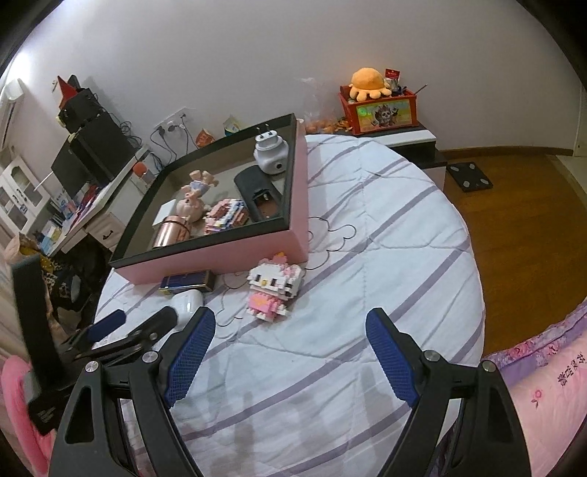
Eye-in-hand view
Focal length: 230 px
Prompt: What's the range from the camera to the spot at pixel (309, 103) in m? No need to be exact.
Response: 0.90 m

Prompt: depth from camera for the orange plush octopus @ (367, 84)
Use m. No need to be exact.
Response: 0.72 m

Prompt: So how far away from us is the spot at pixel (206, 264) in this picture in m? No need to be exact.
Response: 0.23 m

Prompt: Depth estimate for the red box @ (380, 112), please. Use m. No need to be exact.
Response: 0.78 m

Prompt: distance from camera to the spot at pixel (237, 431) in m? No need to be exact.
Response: 0.14 m

